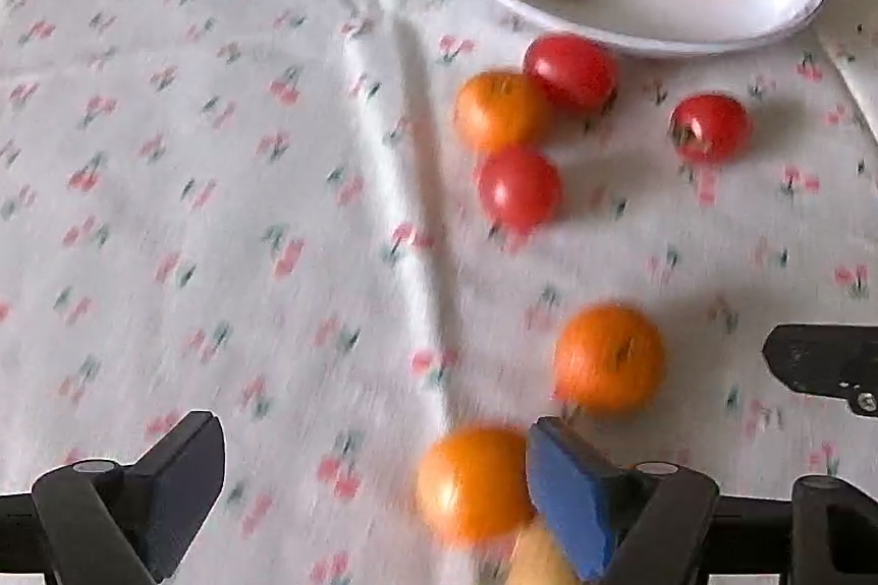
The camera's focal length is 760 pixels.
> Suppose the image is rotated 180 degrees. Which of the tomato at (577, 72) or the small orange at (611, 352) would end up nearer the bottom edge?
the tomato
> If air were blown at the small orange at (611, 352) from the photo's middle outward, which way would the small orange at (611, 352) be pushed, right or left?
right
